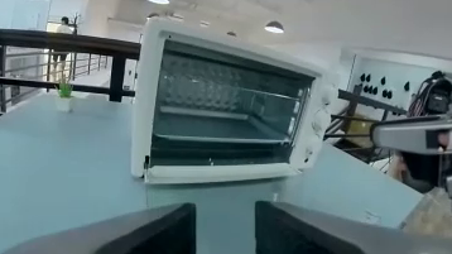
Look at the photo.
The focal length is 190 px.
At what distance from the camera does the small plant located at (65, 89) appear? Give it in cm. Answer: About 49.4 centimetres.
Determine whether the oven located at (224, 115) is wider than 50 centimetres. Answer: No.
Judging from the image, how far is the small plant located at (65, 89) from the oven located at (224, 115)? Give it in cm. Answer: About 51.8 centimetres.
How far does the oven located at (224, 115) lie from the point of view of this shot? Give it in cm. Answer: About 57.2 centimetres.
